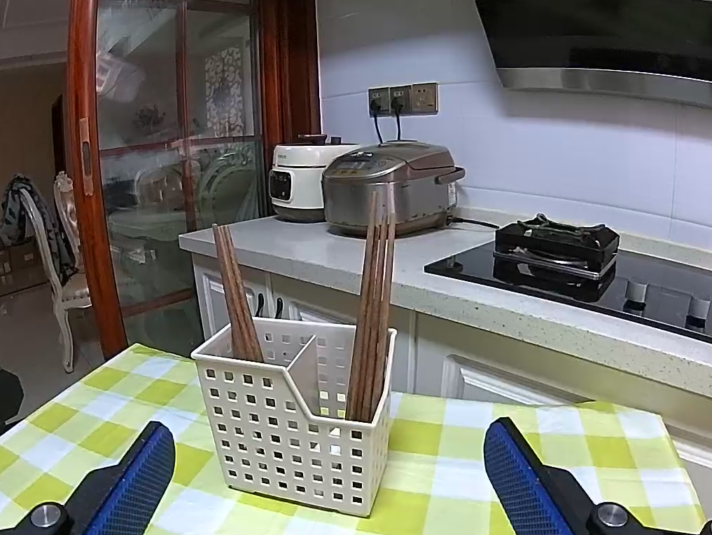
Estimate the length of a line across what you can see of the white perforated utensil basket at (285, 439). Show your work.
Actual span: about 16.1 cm
Edge pixels: (282, 498), (296, 321)
Apparent span = sqrt((296 - 282)^2 + (498 - 321)^2) = 178 px
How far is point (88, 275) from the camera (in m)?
1.137
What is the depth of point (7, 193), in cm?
175.5
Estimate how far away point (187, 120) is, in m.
1.261
